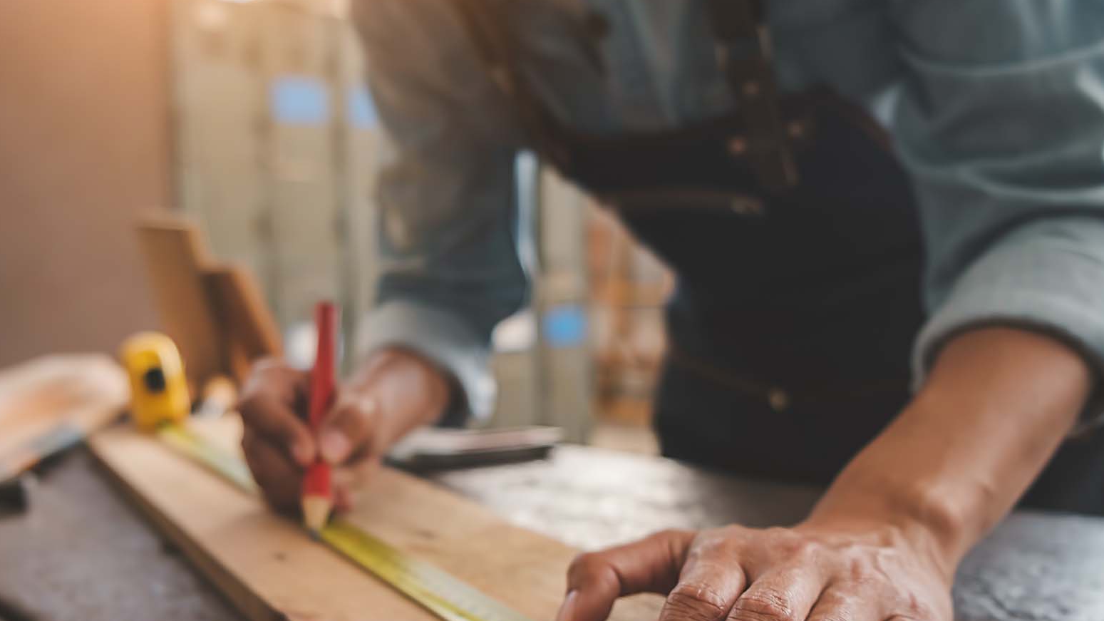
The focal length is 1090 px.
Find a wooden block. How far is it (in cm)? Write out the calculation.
Pixel: (183, 292)
Edge pixels: (161, 213), (207, 377)
Apparent size = √((207 − 161)² + (377 − 213)²) = 170 px
True size ≈ 16.5 cm
Depth = focal length × true size / apparent size = 1090 × 16.5 / 170 = 105.8 cm
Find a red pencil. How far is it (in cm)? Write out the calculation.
Pixel: (316, 418)
Edge pixels: (316, 533), (326, 300)
Apparent size = √((326 − 316)² + (533 − 300)²) = 233 px
True size ≈ 14.3 cm
Depth = focal length × true size / apparent size = 1090 × 14.3 / 233 = 66.9 cm
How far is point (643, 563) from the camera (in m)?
0.476
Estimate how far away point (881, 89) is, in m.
0.678
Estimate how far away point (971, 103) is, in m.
0.567
